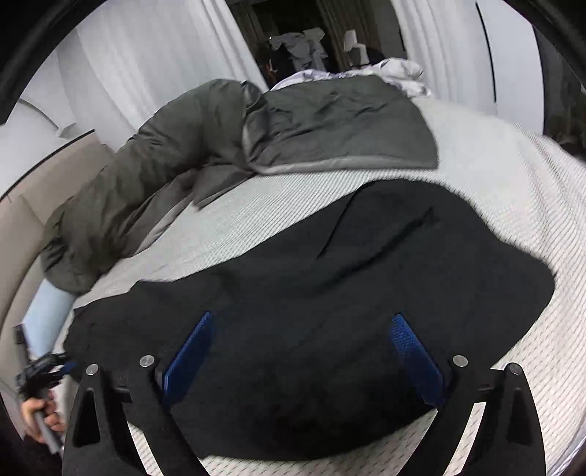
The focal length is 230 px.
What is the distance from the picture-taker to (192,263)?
1.277ft

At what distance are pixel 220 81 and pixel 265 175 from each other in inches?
15.44

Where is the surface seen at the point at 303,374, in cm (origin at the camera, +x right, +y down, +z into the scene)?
(0.1, 10.7, 17.4)

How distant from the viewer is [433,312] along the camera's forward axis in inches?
6.53

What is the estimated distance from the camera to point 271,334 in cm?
21.4

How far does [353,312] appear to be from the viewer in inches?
7.80

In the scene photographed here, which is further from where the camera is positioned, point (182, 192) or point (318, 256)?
point (182, 192)

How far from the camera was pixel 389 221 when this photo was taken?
0.817 ft

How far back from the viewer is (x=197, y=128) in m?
0.61

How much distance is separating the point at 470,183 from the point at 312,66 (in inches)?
136.15

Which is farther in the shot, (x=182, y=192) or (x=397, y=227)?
(x=182, y=192)

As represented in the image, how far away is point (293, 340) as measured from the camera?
0.659 ft

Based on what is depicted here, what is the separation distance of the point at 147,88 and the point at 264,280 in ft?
6.70

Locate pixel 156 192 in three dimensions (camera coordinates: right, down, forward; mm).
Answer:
(-485, -192, 628)

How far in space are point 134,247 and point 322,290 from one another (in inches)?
25.71

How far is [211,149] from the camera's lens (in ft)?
2.05

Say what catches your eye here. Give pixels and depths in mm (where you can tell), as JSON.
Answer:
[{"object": "rumpled grey duvet", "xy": [330, 121], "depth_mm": 541}, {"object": "light blue pillow", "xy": [48, 315]}]

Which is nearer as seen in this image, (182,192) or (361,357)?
(361,357)
